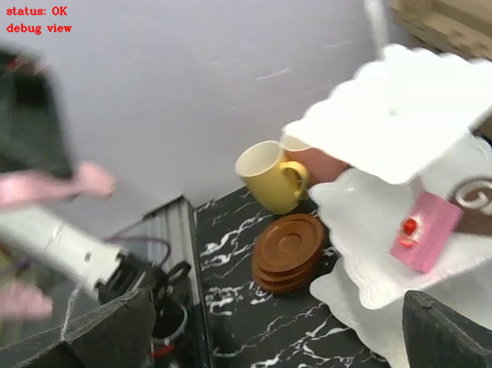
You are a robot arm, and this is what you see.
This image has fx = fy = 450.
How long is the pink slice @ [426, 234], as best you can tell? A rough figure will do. roughly 6 cm
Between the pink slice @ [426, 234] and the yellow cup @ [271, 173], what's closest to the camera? the pink slice
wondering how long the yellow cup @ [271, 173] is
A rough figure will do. roughly 12 cm
